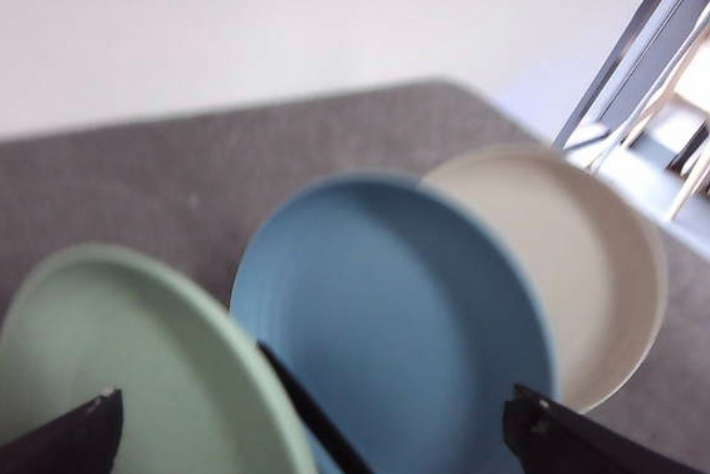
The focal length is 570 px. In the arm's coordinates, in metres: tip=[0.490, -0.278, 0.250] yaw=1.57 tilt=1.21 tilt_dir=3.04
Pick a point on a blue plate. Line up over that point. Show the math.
Blue plate: pixel (396, 353)
Going straight down, the gripper lands: below the picture
Offset right in the picture ≈ 0.077 m
Offset up in the picture ≈ 0.134 m
Picture right, in the arm's axes = (cos(yaw), sin(yaw)) = (cos(1.57), sin(1.57)) = (0.001, 1.000)
Picture up, in the arm's axes = (-sin(yaw), cos(yaw)) = (-1.000, 0.001)
Move = offset right × picture right + offset up × picture up = 0.077 × (0.001, 1.000) + 0.134 × (-1.000, 0.001) = (-0.134, 0.077) m
Target = tip + move = (0.490, -0.278) + (-0.134, 0.077) = (0.356, -0.201) m
Distance to move = √((-0.134)² + 0.077²) = 0.155 m
Lined up before the move (within 0.02 m)? 0.155 ≥ 0.02, so no
